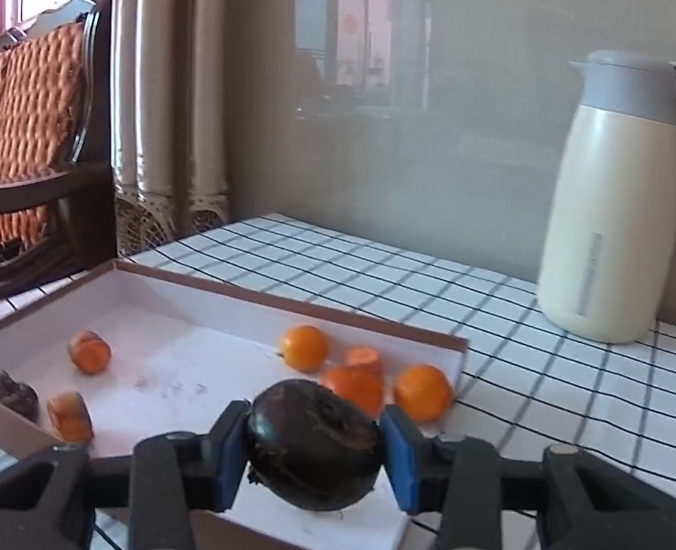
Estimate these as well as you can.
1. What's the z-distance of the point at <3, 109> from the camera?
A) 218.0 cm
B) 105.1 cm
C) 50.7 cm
B) 105.1 cm
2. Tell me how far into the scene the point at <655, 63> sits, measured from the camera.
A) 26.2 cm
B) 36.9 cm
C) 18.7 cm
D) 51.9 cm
B) 36.9 cm
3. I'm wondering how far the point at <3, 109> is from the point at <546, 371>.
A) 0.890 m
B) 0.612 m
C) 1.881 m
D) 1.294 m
D) 1.294 m
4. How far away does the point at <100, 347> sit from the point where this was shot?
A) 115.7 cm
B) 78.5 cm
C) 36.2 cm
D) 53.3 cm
C) 36.2 cm
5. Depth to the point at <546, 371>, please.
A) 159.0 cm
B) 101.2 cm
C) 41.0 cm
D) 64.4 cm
C) 41.0 cm
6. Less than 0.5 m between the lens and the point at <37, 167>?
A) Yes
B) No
B) No
